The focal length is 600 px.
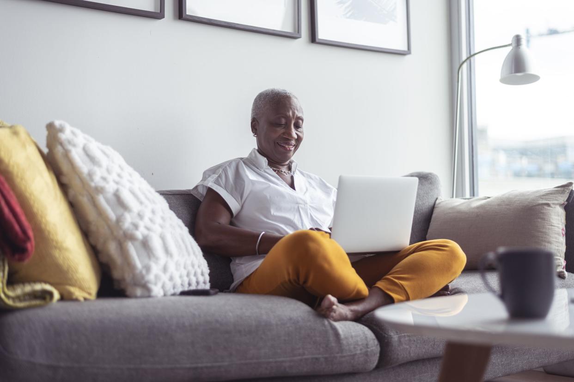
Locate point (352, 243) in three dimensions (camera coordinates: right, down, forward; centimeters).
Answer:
(20, 16, 180)

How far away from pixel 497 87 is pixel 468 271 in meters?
1.39

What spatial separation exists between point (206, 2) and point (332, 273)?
1.42 metres

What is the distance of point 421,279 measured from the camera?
5.91 ft

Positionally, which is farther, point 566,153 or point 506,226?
point 566,153

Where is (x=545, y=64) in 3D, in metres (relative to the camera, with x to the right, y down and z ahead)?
(1.34, -0.66, 3.09)

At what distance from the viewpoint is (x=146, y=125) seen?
2367 millimetres

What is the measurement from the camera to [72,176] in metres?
1.56

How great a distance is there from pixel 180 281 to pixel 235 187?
63 centimetres

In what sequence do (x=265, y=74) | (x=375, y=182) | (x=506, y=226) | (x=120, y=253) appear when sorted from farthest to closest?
(x=265, y=74) > (x=506, y=226) > (x=375, y=182) > (x=120, y=253)

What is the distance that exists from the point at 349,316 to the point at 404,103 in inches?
71.5

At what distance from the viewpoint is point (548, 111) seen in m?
3.09

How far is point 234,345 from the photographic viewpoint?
1.38 meters

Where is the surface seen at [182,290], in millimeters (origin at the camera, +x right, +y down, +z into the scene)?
(-287, 275, 1639)

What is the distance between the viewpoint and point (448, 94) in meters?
3.39

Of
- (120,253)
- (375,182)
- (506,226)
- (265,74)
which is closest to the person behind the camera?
(120,253)

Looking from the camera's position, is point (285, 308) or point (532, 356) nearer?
point (285, 308)

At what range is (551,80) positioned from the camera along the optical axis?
3.07m

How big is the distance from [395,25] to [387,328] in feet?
6.44

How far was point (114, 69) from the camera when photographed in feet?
7.57

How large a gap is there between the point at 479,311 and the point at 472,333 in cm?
21

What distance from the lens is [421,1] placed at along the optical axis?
3287 mm

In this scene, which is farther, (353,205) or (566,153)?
(566,153)
